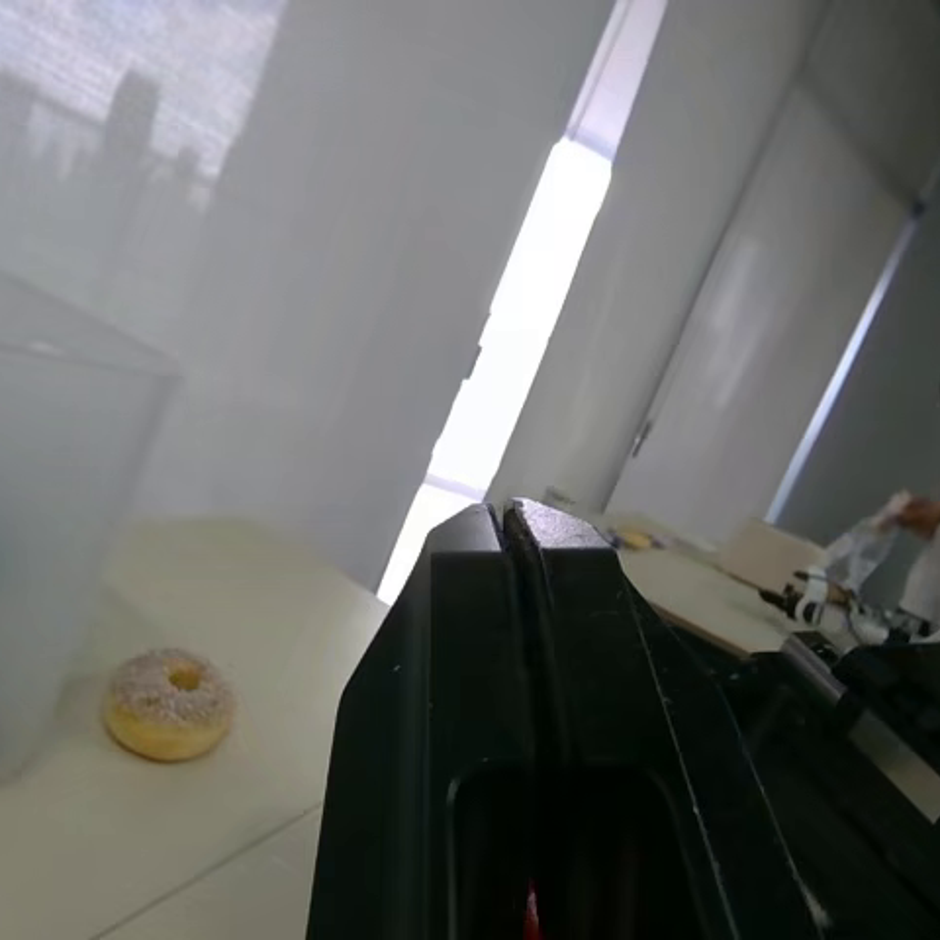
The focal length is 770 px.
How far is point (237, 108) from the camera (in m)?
0.835
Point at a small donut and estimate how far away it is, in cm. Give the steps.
Pixel: (169, 704)
Edge pixels: (104, 705), (232, 705)
Apparent size = 232 - 104 = 128 px
Physical size: about 7.4 cm
Distance = focal length * physical size / apparent size = 770 * 7.4 / 128 = 44.5 cm
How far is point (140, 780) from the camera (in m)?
0.417
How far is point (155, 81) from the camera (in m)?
0.756
